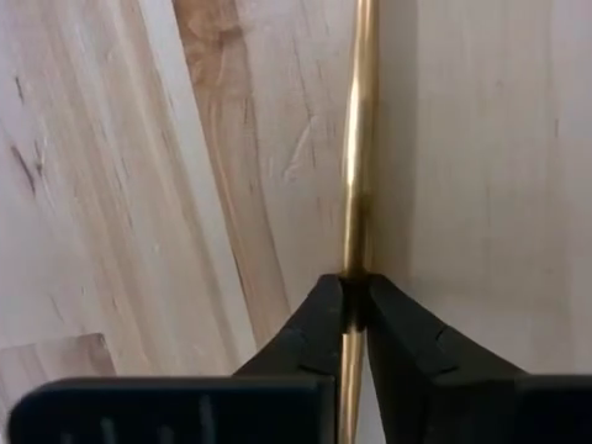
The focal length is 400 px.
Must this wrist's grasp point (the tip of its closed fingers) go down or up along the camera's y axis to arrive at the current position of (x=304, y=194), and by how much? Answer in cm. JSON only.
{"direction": "up", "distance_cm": 2.6}

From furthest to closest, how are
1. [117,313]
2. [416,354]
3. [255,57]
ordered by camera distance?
[117,313], [255,57], [416,354]

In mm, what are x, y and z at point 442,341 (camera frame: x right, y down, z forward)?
(25, 20, 67)

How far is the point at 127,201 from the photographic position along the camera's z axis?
96mm

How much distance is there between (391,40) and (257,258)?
0.183 feet

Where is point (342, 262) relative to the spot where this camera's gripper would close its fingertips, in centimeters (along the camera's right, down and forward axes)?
(-0.6, -1.1, -1.6)

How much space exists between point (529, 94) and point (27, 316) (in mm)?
131

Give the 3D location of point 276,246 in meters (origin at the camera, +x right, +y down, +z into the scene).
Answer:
(-0.004, 0.006, 0.094)

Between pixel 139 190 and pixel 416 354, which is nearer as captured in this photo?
pixel 416 354

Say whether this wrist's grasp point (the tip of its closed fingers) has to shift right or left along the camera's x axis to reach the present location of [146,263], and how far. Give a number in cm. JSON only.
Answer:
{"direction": "left", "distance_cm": 5.3}

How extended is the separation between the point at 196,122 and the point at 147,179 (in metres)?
0.018

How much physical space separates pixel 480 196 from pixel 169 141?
0.070 m

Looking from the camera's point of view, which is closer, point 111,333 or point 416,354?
point 416,354

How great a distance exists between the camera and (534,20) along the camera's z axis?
0.246ft

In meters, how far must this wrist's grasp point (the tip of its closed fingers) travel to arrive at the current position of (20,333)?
0.090

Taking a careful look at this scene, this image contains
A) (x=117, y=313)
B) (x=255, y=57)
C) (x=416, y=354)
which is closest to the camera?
(x=416, y=354)

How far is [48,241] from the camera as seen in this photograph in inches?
3.98

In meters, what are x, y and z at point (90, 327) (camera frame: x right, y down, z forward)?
(-0.053, 0.027, 0.106)

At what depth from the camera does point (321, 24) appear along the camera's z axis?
0.080 metres

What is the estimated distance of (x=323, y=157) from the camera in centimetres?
8.7

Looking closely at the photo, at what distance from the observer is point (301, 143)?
0.286 feet

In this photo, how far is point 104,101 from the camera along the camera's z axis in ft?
0.296

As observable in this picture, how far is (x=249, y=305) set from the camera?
0.099m

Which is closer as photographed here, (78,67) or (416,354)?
(416,354)

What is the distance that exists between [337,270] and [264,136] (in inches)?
1.37

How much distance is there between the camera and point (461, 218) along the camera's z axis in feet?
0.285

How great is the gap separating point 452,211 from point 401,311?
0.025m
